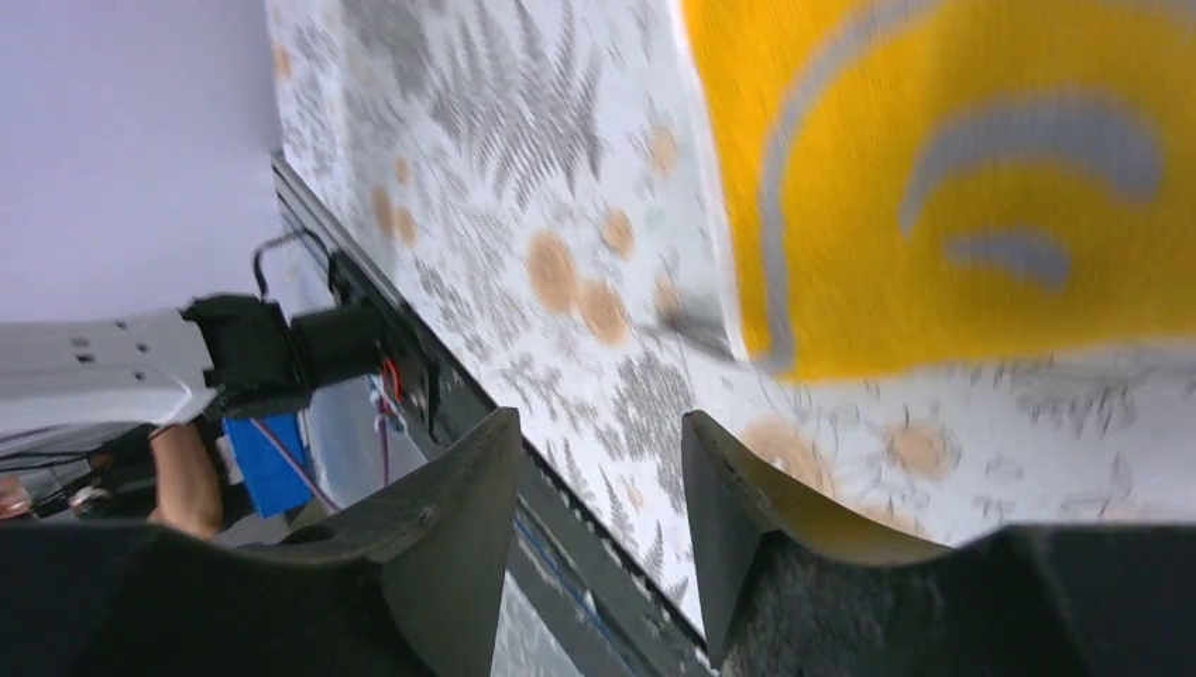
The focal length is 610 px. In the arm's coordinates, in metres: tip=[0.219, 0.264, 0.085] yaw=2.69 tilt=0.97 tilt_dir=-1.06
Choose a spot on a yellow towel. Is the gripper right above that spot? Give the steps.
Yellow towel: at (952, 141)
Spot straight below the gripper: (768, 348)
Error right in the image ≈ 0.037 m
Error up in the image ≈ 0.063 m
Image right, in the arm's axes = (cos(yaw), sin(yaw)) = (cos(2.69), sin(2.69)) = (-0.900, 0.436)
Image up, in the arm's axes = (-sin(yaw), cos(yaw)) = (-0.436, -0.900)
Move = error right × image right + error up × image up = 0.037 × (-0.900, 0.436) + 0.063 × (-0.436, -0.900) = (-0.061, -0.041) m
New position = tip + move = (0.219, 0.264) + (-0.061, -0.041) = (0.158, 0.223) m
Distance to move = √((-0.061)² + (-0.041)²) = 0.073 m
Lined up (within 0.02 m)? 0.073 ≥ 0.02, so no
